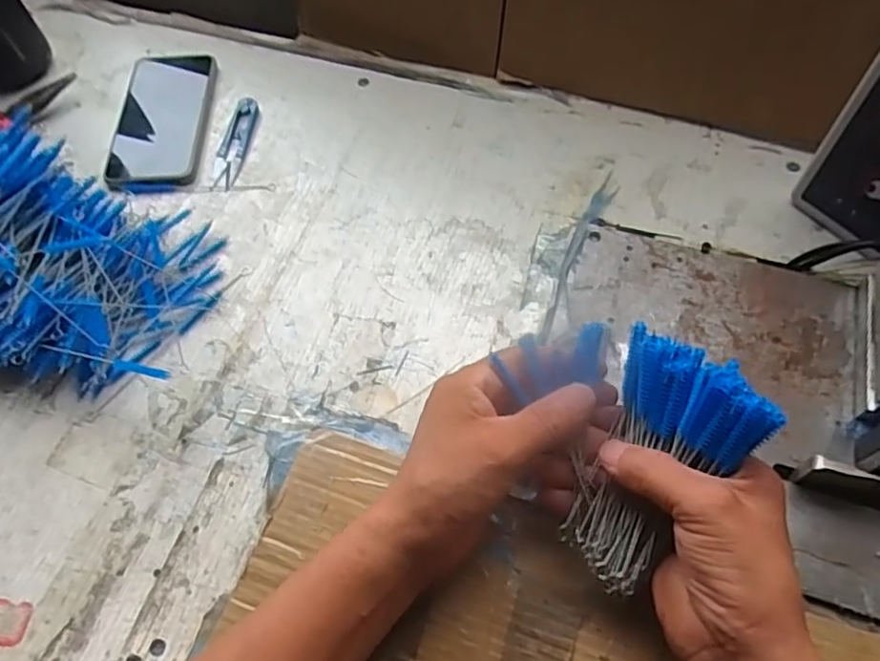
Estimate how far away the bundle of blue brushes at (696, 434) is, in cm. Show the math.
Opposite edges: (736, 361), (572, 544)
Actual span: about 13.0 cm
Span in pixels = sqrt((736 - 572)^2 + (544 - 361)^2) = 246 px
Focal length: about 620 px
Depth = focal length * actual span / span in pixels = 620 * 13.0 / 246 = 32.8 cm
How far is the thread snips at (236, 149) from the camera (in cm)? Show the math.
Opposite edges: (251, 97), (219, 185)
Actual span: about 8.3 cm
Span in pixels = sqrt((251 - 219)^2 + (185 - 97)^2) = 94 px
Depth = focal length * actual span / span in pixels = 620 * 8.3 / 94 = 54.7 cm
